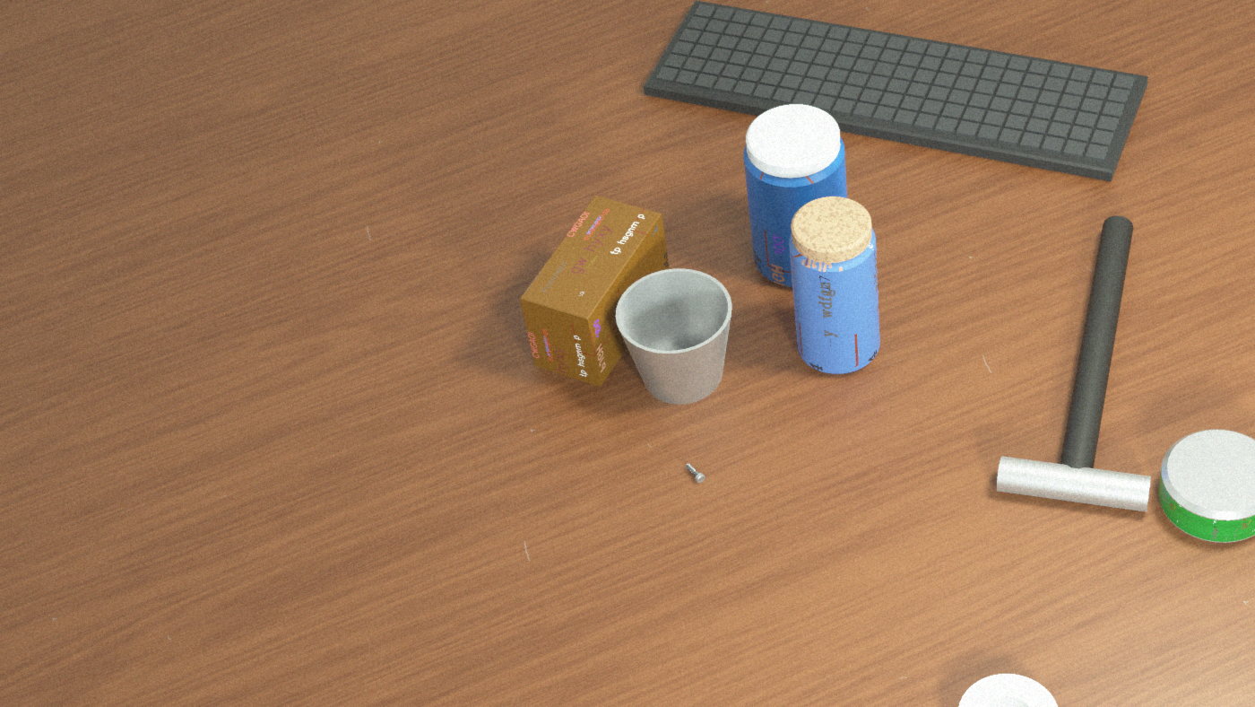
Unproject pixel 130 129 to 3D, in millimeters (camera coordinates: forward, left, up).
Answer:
(1990, 473, 213)

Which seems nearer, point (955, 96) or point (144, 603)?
point (144, 603)

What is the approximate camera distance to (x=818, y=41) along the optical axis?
76.11 inches

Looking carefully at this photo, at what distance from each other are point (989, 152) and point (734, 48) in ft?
0.89

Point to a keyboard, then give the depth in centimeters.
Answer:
(904,88), 187.6 centimeters

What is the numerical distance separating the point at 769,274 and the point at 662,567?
301mm

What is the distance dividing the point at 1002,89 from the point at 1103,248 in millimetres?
221

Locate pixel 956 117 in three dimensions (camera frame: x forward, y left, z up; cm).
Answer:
(184.2, -29.0, 20.7)

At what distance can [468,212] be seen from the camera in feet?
6.09

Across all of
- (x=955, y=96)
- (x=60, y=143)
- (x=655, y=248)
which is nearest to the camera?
(x=655, y=248)

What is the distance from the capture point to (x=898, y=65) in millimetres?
1903

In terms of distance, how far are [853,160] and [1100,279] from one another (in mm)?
268

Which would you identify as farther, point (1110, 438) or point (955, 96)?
point (955, 96)

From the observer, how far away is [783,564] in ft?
5.11

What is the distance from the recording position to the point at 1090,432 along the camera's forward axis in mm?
1578

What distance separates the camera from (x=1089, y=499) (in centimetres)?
154.7

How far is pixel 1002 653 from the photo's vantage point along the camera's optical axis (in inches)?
58.36

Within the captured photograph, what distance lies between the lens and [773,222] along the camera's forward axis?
169.3 centimetres

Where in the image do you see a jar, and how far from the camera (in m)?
[835,284], 1.595 m
